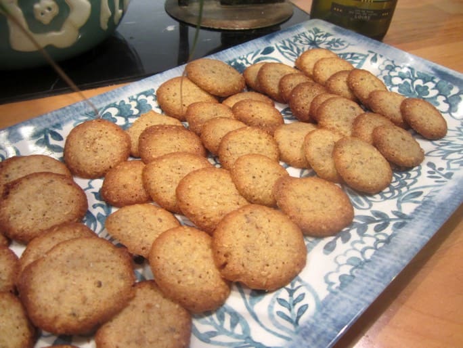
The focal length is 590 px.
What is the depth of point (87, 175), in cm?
37.5
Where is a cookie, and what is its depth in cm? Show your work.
Location: (76, 285)
Opposite edges: (25, 307), (130, 262)
Apparent size = √((130 − 25)² + (307 − 262)²) = 114 px
Real size ≈ 5.7 cm
Distance = focal length × real size / apparent size = 590 × 5.7 / 114 = 29.5 cm
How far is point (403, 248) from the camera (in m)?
0.320
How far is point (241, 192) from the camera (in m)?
0.354
